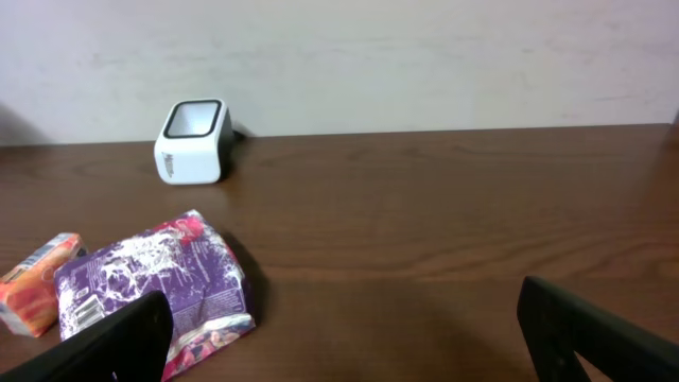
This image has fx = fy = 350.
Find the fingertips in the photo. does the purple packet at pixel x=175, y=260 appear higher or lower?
The purple packet at pixel x=175, y=260 is higher in the photo.
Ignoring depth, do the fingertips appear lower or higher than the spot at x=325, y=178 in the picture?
In the picture, the fingertips appear lower than the spot at x=325, y=178.
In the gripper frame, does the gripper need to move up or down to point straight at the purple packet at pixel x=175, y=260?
To aim directly at the purple packet at pixel x=175, y=260, the end effector must shift, in its own frame, down.
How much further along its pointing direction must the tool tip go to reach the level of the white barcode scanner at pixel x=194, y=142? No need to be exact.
Still 14 in.
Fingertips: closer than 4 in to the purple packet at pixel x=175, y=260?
no
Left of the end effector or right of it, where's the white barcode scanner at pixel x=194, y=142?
Left!
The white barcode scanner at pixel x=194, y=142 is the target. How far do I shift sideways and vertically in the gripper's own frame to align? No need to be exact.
Move 7 in to the left and 2 in down.
